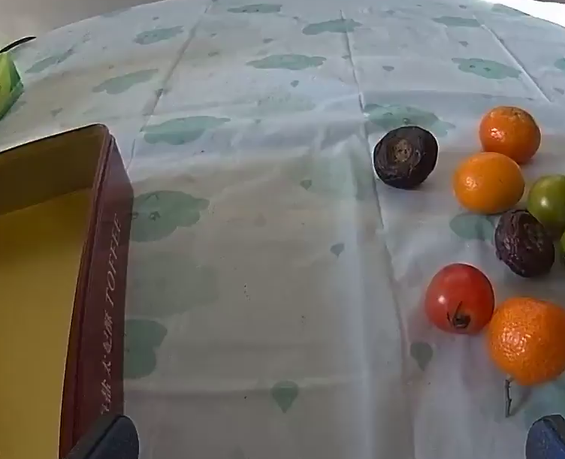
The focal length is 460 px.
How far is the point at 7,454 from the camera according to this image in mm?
170

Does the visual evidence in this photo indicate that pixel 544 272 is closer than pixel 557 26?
Yes

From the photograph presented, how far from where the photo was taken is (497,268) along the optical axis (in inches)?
8.36

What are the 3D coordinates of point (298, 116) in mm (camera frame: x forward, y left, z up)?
(336, -11, 84)

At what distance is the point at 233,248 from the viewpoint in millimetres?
245

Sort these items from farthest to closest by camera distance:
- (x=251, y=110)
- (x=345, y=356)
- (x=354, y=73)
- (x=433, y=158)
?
(x=354, y=73) > (x=251, y=110) > (x=433, y=158) > (x=345, y=356)

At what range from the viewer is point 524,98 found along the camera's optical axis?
1.098ft

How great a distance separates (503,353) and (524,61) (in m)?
0.353

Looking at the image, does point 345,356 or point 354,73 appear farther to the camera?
point 354,73

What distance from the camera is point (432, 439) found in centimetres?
15.6

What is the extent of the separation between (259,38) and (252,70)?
89 mm

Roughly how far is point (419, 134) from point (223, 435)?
0.626 feet

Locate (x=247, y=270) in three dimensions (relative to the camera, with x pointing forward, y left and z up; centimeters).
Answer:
(23.2, 1.8, -2.0)

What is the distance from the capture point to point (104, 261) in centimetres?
21.2

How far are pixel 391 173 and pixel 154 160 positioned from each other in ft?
0.543

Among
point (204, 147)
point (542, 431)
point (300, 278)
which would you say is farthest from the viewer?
point (204, 147)

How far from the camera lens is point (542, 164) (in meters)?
0.271

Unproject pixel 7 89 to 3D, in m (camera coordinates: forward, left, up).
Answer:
(0.422, 0.298, 0.157)

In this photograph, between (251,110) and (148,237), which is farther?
(251,110)

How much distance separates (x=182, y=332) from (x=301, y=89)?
0.776 ft

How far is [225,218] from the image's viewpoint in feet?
0.864

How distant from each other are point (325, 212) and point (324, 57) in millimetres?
224

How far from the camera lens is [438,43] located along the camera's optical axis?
42.8cm
